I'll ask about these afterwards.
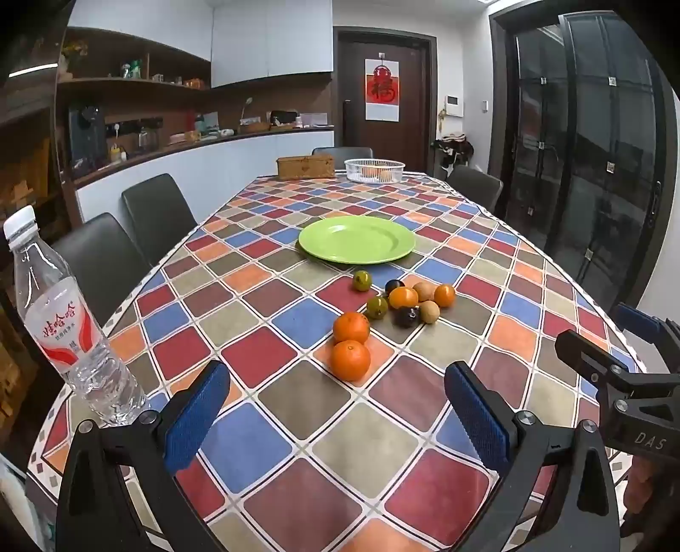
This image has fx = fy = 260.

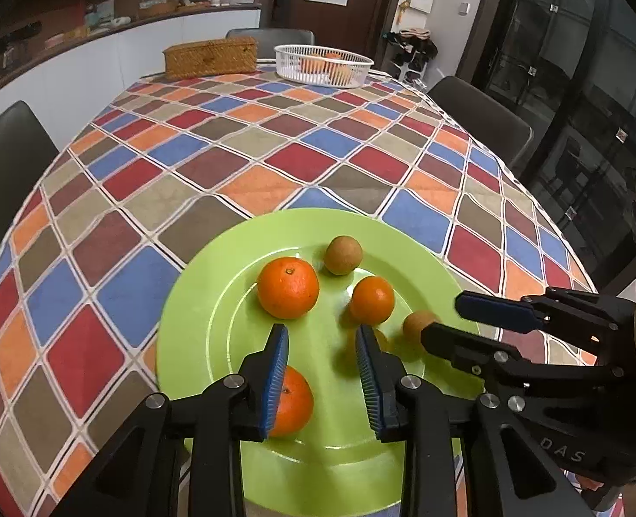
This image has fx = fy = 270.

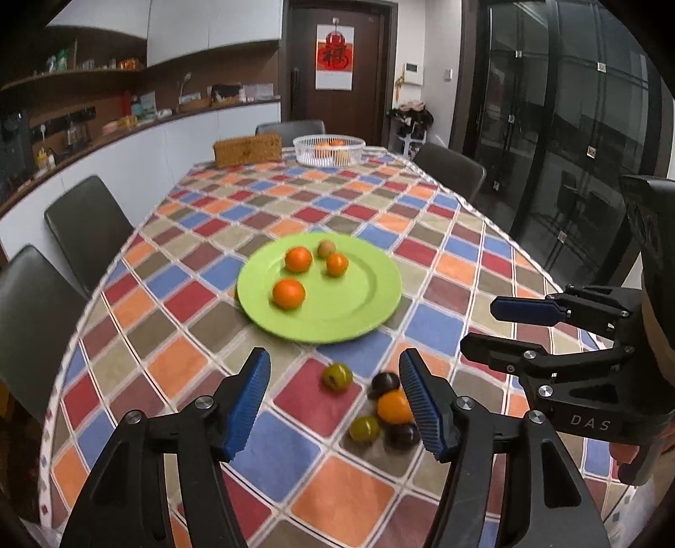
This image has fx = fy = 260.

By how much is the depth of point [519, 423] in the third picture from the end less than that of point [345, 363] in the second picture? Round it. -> 11 cm
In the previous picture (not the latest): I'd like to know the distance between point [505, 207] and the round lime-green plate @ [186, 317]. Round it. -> 44 cm
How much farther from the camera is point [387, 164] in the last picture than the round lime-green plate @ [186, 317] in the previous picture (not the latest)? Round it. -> 73 cm
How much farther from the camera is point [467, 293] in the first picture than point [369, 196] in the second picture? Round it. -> 9 cm
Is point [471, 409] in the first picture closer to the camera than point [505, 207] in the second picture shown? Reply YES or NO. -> YES
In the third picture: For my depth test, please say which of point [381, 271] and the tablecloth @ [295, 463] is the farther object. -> point [381, 271]
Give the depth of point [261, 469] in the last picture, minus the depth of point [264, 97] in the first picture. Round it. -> -165 cm
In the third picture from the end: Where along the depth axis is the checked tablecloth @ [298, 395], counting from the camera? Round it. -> 24 cm
